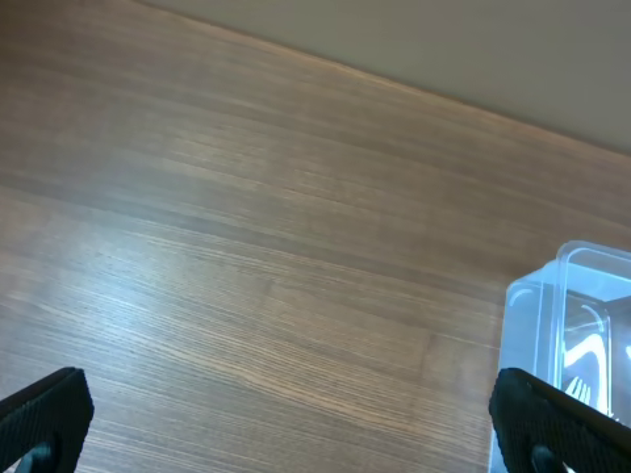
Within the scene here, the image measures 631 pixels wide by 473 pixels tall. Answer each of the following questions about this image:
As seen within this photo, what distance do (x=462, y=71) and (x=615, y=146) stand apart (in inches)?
8.45

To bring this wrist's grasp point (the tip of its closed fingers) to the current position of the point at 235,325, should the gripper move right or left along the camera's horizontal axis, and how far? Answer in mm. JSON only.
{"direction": "left", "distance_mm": 70}

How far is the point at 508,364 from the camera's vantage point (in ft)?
1.39

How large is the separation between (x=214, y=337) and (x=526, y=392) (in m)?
0.35

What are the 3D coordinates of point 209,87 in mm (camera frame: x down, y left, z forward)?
(-172, 122, 486)

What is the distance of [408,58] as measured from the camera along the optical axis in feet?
1.61

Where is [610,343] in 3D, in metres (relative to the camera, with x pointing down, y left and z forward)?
(0.109, -0.300, 0.444)

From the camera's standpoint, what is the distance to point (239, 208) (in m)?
0.44

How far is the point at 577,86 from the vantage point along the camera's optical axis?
18.26 inches

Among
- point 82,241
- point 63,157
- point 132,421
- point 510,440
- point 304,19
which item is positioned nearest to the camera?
point 510,440

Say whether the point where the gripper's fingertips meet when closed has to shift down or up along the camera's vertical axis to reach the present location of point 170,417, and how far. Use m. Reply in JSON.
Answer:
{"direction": "down", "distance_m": 0.126}

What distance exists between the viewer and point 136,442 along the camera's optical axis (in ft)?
1.18

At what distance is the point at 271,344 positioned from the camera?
40.1 cm

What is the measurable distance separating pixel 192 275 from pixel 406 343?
0.719 feet

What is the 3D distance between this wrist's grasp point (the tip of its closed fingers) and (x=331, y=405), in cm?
32.0

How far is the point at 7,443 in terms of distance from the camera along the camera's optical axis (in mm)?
66

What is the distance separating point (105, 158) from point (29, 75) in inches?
5.59

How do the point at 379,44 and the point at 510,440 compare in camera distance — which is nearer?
the point at 510,440

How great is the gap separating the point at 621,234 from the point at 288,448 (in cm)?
42.7

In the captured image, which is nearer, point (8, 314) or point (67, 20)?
point (8, 314)

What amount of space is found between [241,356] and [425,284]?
0.646 feet

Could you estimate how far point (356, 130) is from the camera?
0.49 meters

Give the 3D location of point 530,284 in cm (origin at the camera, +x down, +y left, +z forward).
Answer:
(5.0, -22.1, 44.9)

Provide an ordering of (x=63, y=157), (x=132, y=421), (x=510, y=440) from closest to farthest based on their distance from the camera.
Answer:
(x=510, y=440), (x=132, y=421), (x=63, y=157)

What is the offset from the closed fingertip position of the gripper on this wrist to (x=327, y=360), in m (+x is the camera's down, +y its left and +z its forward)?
(0.083, -0.017, 0.309)

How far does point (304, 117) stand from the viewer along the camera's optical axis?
488 millimetres

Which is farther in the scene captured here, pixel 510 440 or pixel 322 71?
pixel 322 71
